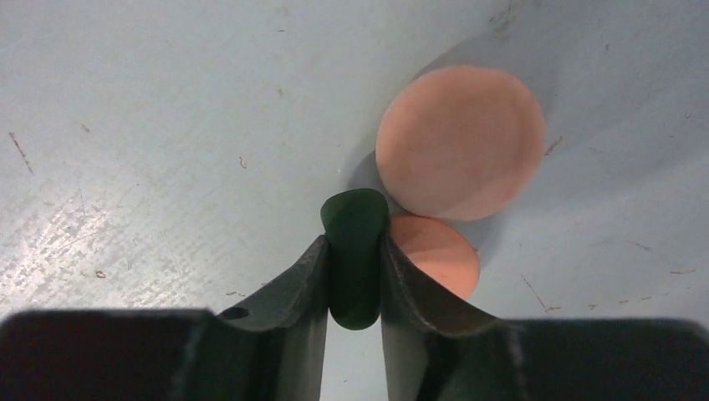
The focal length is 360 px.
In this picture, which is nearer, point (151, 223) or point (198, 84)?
point (198, 84)

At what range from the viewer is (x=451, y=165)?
0.413 ft

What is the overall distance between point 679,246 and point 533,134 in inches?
4.12

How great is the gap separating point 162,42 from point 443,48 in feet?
0.298

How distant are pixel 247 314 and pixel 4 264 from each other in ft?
0.496

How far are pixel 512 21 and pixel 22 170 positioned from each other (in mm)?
181

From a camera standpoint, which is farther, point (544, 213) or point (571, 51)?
point (544, 213)

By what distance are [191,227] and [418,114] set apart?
0.331 feet

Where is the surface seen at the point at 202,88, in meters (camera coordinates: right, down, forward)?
(-0.053, -0.038, 0.121)

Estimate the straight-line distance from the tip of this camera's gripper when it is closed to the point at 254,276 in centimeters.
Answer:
4.9

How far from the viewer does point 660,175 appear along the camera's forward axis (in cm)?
14.7

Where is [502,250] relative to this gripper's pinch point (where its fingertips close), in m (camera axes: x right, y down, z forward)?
(0.066, 0.005, 0.011)

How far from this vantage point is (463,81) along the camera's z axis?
115mm

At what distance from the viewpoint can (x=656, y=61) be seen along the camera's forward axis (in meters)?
0.125

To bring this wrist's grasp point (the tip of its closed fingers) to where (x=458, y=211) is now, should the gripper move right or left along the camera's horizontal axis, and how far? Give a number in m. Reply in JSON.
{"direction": "right", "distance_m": 0.039}

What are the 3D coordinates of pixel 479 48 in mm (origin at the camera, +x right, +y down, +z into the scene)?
(41, -51, 120)

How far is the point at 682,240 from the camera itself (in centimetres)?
16.4

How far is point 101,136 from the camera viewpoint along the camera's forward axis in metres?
0.128

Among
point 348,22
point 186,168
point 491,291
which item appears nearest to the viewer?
point 348,22

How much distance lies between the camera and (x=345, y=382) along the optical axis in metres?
0.199

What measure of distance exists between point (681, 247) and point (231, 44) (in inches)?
8.28

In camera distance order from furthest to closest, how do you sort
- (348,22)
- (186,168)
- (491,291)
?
(491,291) → (186,168) → (348,22)

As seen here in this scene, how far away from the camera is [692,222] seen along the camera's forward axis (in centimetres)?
15.9

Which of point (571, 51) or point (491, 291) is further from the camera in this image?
point (491, 291)

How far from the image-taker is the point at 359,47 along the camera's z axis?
4.64 inches

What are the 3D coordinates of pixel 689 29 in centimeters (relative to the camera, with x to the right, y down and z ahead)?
(11.2, -5.8, 12.0)

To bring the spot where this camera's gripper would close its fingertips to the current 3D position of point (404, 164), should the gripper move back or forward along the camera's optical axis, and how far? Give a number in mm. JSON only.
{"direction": "back", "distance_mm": 23}
